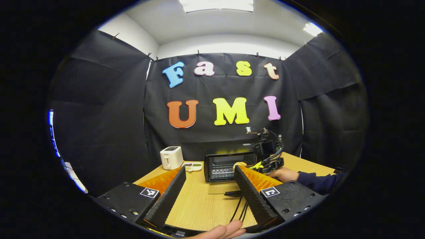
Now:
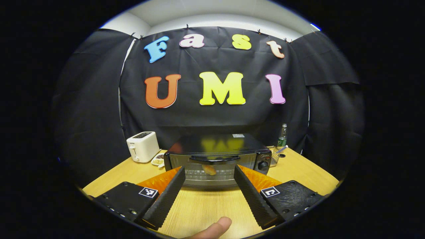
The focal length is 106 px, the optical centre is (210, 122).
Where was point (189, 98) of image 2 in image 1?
[205, 120]
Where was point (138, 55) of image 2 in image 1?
[157, 78]
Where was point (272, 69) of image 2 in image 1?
[269, 90]
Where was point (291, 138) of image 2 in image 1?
[288, 145]
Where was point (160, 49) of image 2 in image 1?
[177, 75]
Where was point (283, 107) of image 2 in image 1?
[279, 121]
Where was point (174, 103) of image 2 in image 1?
[194, 124]
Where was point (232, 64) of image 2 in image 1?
[237, 91]
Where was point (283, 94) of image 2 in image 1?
[278, 111]
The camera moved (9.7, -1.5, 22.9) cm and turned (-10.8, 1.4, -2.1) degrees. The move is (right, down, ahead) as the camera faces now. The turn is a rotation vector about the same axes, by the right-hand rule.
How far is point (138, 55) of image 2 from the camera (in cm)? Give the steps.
Same point in image 1: (157, 78)
Lens distortion: too large to triangulate
Estimated depth ≈ 65.4 cm
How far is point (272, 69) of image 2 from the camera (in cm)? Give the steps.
Same point in image 1: (269, 90)
Lens distortion: too large to triangulate
Estimated depth ≈ 71.8 cm
